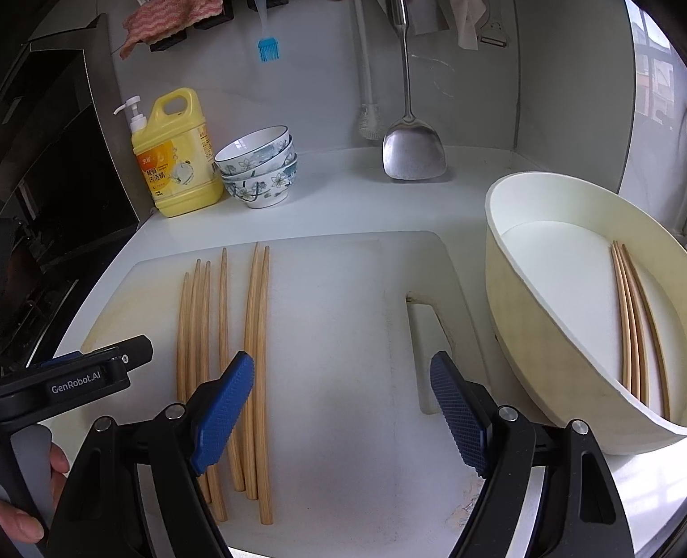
Q: Can you tell me whether the spot at pixel (359, 324) or the spot at pixel (328, 200) is closer to the camera?
A: The spot at pixel (359, 324).
Q: Can you tell me whether the spot at pixel (207, 223) or the spot at pixel (229, 453) is closer to the camera?
A: The spot at pixel (229, 453).
Q: Can you tell me whether the spot at pixel (175, 148) or the spot at pixel (314, 173) is closer to the camera?
A: The spot at pixel (175, 148).
